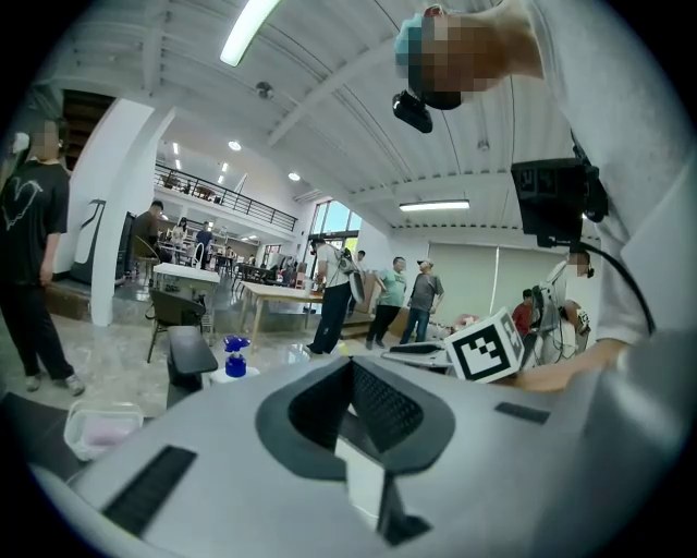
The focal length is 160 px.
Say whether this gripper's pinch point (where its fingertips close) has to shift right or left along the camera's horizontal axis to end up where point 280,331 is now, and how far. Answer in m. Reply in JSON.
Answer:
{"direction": "left", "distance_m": 1.110}

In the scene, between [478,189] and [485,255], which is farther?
[485,255]

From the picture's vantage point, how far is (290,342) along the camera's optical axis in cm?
219.9

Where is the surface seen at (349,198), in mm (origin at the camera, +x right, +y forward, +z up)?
(3, 3112, 1599)

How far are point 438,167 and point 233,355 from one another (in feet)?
8.849

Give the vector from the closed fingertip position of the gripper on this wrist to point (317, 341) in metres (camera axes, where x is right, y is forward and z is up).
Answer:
(-0.407, 1.880, -0.751)

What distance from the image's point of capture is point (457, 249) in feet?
11.265

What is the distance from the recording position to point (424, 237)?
386.7cm

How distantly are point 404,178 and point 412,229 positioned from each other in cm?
197.5

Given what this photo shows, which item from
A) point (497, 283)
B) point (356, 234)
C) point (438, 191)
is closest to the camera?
point (438, 191)

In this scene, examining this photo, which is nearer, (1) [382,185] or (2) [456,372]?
(2) [456,372]

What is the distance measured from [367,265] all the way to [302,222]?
8.197 ft

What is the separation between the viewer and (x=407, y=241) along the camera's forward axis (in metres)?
4.124

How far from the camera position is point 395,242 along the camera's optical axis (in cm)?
432.7

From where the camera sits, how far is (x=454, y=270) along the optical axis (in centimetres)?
346.5

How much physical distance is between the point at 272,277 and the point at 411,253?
3.398 meters

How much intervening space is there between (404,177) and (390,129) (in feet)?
3.027

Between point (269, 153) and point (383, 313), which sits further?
point (383, 313)

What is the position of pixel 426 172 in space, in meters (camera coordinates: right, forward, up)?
(1.124, 2.020, 1.536)

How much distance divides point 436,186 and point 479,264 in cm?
222.5

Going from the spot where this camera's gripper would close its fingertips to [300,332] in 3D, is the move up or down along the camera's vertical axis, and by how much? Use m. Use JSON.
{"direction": "down", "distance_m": 0.870}

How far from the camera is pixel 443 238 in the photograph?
3.581m

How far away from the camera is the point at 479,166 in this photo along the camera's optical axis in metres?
1.532

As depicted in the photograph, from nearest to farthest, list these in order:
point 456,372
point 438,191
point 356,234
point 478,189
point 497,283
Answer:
point 456,372 → point 478,189 → point 438,191 → point 497,283 → point 356,234

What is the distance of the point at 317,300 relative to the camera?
7.103 feet

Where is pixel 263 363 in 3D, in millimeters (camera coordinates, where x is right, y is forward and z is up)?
(-901, 1501, -895)

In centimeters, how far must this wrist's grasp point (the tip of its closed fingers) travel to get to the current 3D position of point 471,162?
259.6
